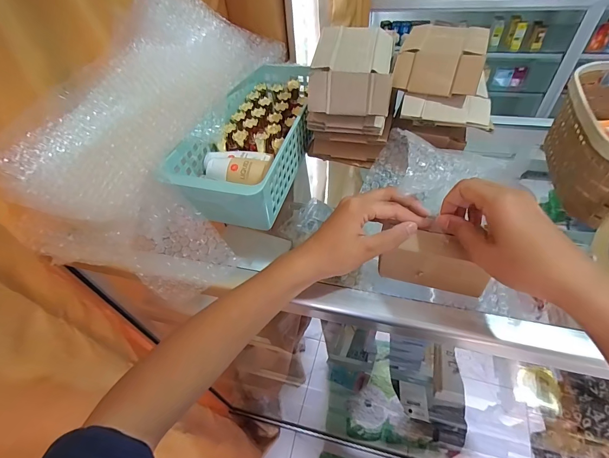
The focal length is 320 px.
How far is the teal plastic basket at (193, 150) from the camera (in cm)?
45.6
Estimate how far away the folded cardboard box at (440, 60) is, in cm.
40.5
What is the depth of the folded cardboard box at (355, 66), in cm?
41.4
